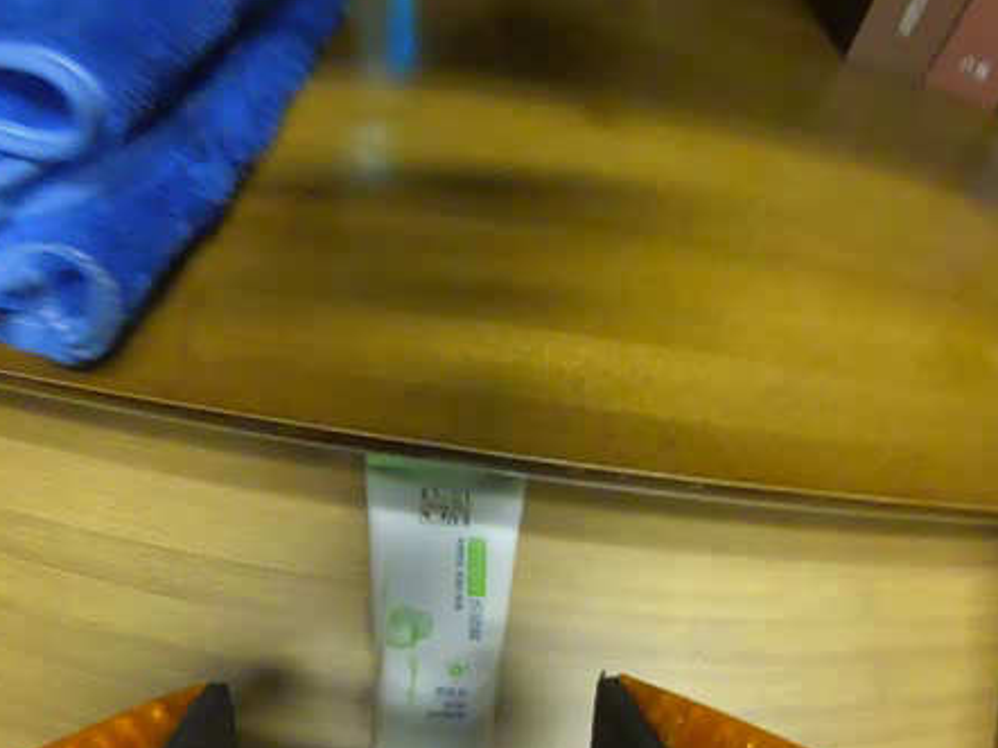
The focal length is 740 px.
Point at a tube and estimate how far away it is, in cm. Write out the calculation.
Location: (436, 636)
Edge pixels: (372, 640), (503, 654)
Apparent size = √((503 - 372)² + (654 - 640)²) = 132 px
Real size ≈ 3.7 cm
Depth = focal length · real size / apparent size = 740 · 3.7 / 132 = 20.7 cm
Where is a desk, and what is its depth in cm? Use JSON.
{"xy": [676, 317], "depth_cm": 15.8}
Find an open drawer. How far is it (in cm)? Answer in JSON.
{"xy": [44, 568], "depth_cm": 21.8}
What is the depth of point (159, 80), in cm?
14.2
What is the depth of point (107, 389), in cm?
14.9
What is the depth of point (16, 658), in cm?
20.5
